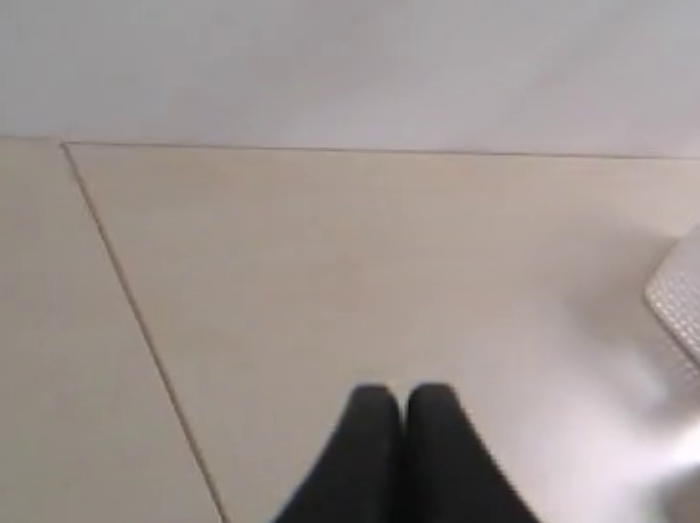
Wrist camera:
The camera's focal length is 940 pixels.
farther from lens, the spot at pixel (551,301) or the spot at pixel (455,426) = The spot at pixel (551,301)
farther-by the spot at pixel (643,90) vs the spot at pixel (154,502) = 15.1in
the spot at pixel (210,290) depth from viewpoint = 21.1in
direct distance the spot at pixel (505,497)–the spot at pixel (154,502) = 15.0in
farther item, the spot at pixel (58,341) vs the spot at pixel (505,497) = The spot at pixel (58,341)
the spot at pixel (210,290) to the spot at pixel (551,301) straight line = 11.9in
